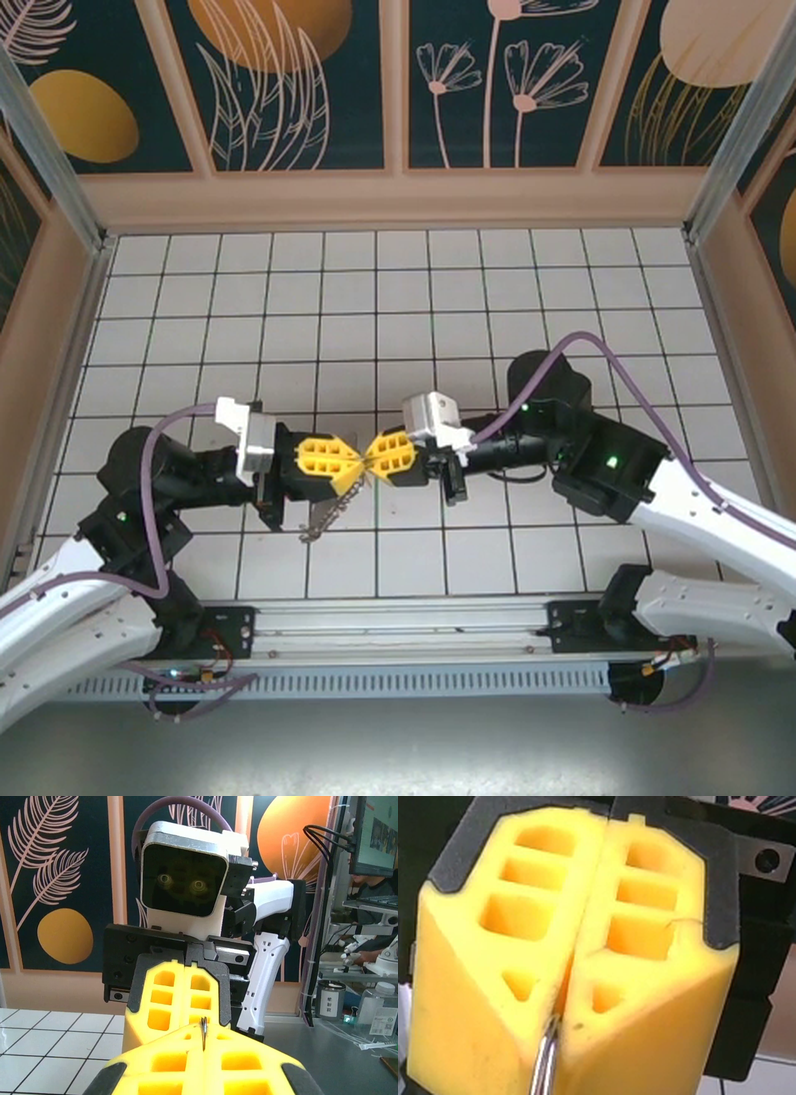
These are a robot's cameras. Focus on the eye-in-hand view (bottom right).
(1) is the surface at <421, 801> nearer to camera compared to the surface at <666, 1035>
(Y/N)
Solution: N
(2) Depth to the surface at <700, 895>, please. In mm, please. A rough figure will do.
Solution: about 103 mm
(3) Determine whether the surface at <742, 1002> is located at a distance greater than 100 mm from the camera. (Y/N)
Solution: Y
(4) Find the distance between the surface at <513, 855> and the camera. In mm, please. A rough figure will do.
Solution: about 103 mm
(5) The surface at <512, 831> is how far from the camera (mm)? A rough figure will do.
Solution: about 109 mm
